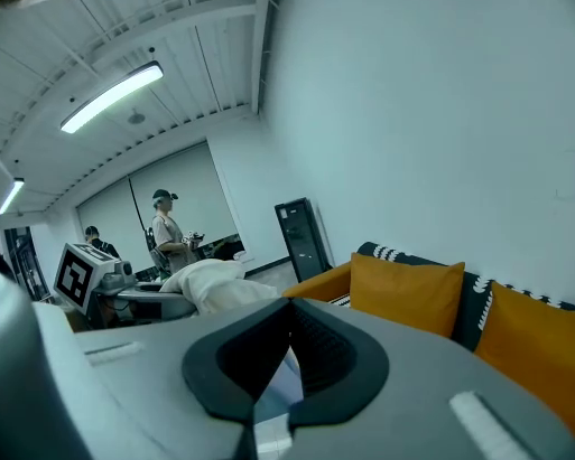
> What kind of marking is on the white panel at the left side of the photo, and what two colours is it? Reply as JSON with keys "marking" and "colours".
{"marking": "square fiducial-style marker", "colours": ["black", "white"]}
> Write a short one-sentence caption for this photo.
A wide-angle gripper view of a white-walled room with a couch on the right and people standing in the background.
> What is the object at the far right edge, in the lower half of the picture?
An orange-yellow cushion
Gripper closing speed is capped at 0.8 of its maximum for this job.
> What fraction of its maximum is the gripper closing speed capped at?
0.8 of maximum
> What distance is the cloth @ [216, 283] from the camera at? In centimeters, please. Tell me briefly.
The cloth @ [216, 283] sits about 19 cm away.
